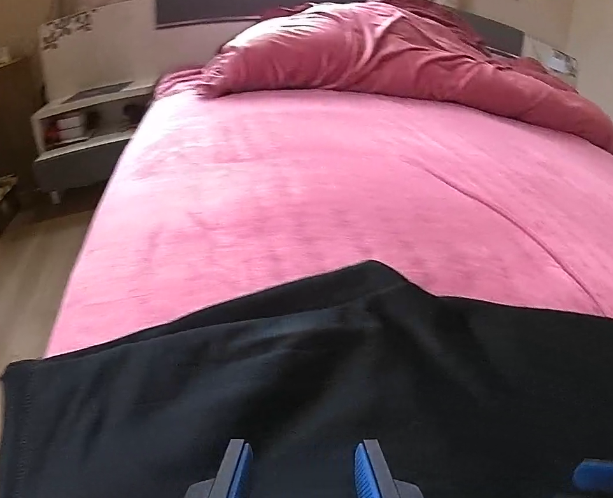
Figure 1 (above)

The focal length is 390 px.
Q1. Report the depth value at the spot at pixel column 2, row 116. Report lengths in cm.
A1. 141.8

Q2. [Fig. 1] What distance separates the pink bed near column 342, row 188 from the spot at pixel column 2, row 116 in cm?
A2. 187.2

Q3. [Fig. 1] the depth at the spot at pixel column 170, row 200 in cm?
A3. 47.8

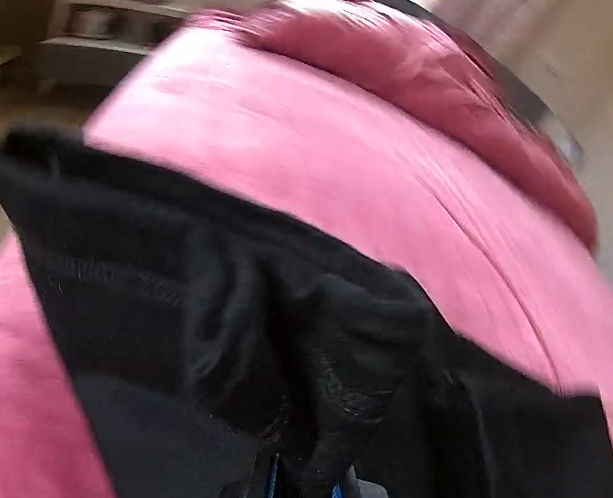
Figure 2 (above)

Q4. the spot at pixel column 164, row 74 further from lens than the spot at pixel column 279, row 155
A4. Yes.

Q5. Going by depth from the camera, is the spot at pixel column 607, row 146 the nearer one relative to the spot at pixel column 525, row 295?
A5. No.

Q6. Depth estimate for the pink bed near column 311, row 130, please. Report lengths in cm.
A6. 56.9

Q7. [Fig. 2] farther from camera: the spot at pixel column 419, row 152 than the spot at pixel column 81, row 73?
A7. No.

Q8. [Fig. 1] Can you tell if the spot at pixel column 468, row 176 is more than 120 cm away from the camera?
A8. No.

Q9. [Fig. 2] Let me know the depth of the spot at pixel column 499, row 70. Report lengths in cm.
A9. 174.2

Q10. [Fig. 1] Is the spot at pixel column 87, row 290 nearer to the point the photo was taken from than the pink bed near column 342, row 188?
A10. Yes.

